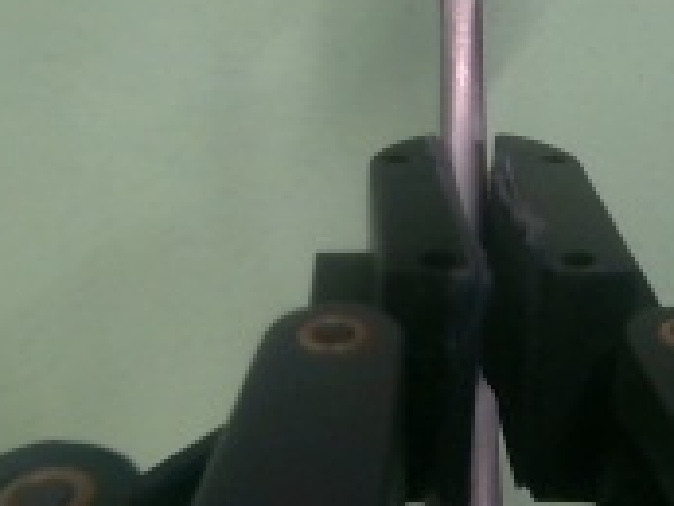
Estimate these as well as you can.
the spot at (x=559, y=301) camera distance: 80 mm.
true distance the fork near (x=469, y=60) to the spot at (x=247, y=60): 43 mm.
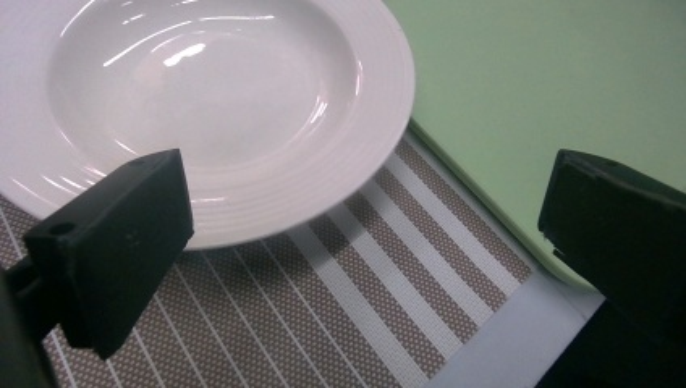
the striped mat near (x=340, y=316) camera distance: 155 mm.
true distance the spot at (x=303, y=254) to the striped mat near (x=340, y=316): 33 mm.
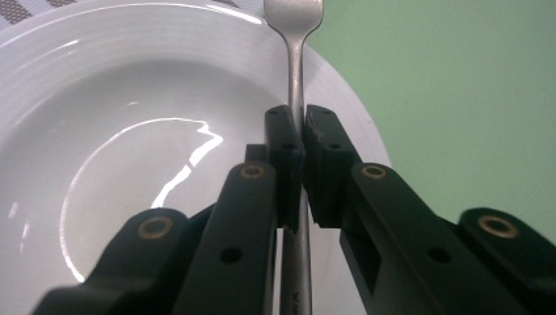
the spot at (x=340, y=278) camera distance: 134 mm.
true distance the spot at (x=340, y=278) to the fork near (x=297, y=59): 104 mm.
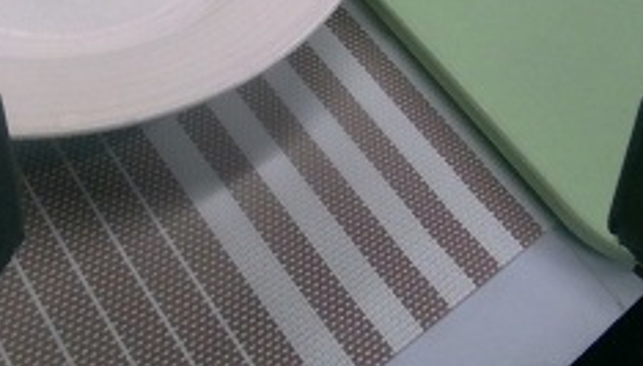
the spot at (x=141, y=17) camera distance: 189 mm.
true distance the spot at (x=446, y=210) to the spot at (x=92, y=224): 108 mm.
